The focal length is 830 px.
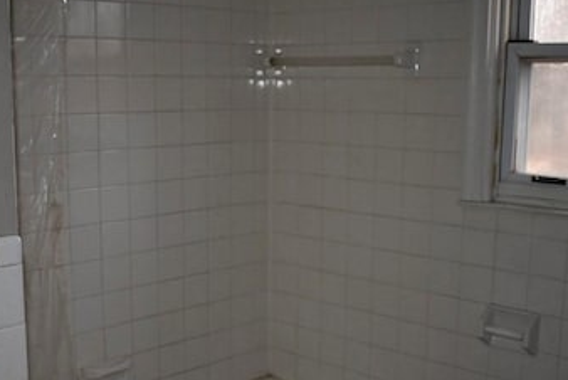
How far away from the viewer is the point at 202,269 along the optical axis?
291 cm

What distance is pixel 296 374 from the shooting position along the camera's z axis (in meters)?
3.12

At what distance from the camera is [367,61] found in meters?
2.77

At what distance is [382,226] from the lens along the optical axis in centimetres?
280

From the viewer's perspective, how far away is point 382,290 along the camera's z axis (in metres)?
2.81

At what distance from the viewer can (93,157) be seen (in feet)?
8.32

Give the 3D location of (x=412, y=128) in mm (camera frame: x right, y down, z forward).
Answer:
(410, -194, 2703)

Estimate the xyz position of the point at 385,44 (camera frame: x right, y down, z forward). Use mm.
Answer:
(327, -467, 2748)

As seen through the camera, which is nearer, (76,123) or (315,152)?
(76,123)

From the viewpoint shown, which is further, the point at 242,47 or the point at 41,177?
the point at 242,47

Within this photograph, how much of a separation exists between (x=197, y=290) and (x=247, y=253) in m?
0.27

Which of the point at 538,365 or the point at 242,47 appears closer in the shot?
the point at 538,365

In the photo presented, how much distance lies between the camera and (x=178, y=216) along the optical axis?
281cm

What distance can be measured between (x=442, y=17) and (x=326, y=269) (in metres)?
0.95

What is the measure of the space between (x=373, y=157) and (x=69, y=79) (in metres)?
1.02

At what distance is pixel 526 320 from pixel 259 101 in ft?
4.02

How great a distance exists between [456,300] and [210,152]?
97cm

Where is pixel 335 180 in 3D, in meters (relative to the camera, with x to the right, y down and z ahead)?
(0.18, -0.03, 2.92)

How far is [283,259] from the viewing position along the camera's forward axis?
123 inches

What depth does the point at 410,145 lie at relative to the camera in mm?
2710

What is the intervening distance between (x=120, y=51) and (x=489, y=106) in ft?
3.72
